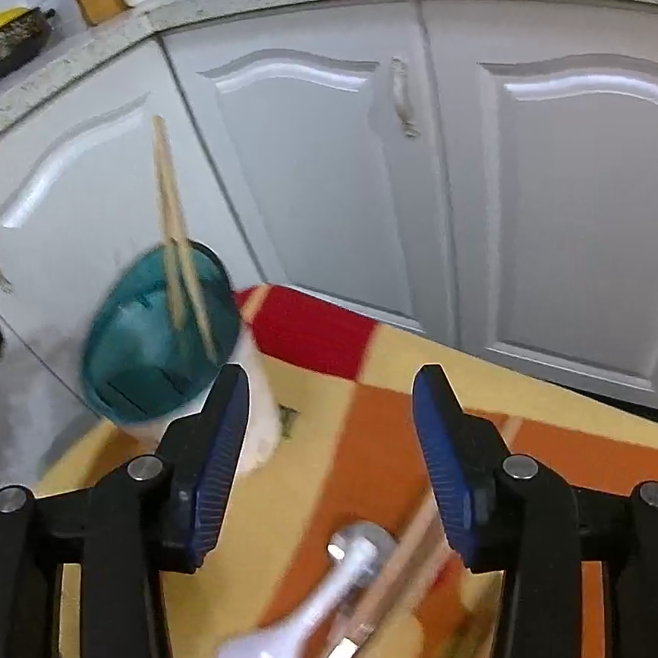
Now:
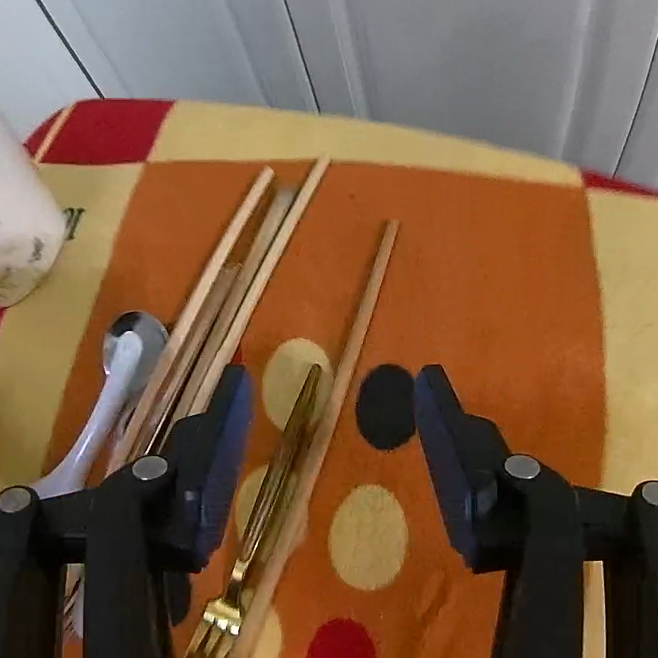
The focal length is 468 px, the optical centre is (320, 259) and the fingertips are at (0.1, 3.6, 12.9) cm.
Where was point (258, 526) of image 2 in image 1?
out of view
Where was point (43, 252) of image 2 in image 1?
[264, 445]
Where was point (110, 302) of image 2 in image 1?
[331, 506]
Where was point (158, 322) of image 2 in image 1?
[386, 532]
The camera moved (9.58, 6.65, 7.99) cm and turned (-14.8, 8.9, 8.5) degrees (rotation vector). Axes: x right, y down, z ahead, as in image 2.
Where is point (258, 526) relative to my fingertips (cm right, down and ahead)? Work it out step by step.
Same point in image 1: out of view, so can't triangulate
Depth by eye: about 16.6 cm
Right of the camera: about -2.5 cm
Down from the camera: about 10.8 cm
From the fingertips = (right, down, depth) - fingertips = (-2.5, 10.8, 16.6) - (0.1, 3.6, 12.9) = (-2.6, 7.2, 3.7) cm
Is that point where the fingertips would close? no
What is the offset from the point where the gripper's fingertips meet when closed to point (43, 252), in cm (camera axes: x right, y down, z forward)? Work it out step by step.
Same point in image 1: (264, 445)
Lens distortion: too large to triangulate
Depth by eye: about 25.6 cm
Right of the camera: about -17.3 cm
Down from the camera: about -0.4 cm
From the fingertips = (right, down, depth) - fingertips = (-17.3, -0.4, 25.6) - (0.1, 3.6, 12.9) = (-17.4, -4.0, 12.7) cm
Is that point where the fingertips would close? no
